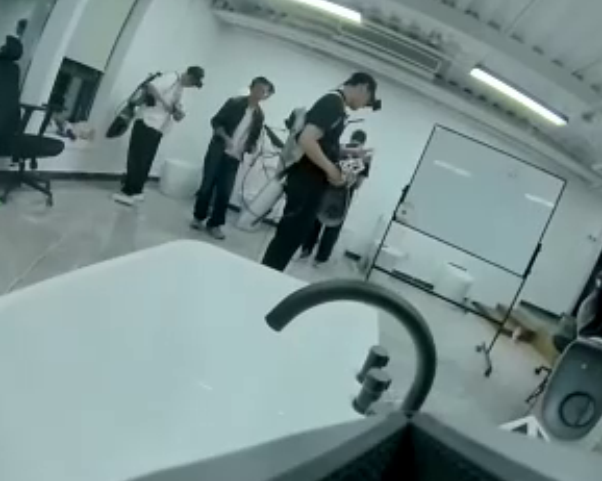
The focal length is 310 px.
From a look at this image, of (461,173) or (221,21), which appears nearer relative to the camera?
(461,173)

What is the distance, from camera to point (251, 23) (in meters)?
3.760

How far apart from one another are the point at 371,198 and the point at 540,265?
258.6 centimetres

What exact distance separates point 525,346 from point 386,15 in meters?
3.995

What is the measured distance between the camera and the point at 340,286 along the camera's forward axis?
0.312 meters

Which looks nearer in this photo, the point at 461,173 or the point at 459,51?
the point at 461,173

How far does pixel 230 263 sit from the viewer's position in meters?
1.142

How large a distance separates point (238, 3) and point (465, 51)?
2936mm

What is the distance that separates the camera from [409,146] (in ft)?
12.324

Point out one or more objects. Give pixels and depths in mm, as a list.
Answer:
- faucet (421, 344): 308 mm

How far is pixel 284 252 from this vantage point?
2156mm

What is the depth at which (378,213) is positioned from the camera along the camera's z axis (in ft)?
12.999

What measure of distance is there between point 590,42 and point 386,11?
6.642ft

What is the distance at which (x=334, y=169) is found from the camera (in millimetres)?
1882

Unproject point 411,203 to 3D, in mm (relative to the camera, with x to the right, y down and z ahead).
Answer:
(845, -305, 2349)

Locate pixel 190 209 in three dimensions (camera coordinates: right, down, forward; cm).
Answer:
(-128.6, -36.2, 380.4)

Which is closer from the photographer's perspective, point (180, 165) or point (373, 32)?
point (373, 32)

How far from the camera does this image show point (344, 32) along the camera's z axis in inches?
126.72
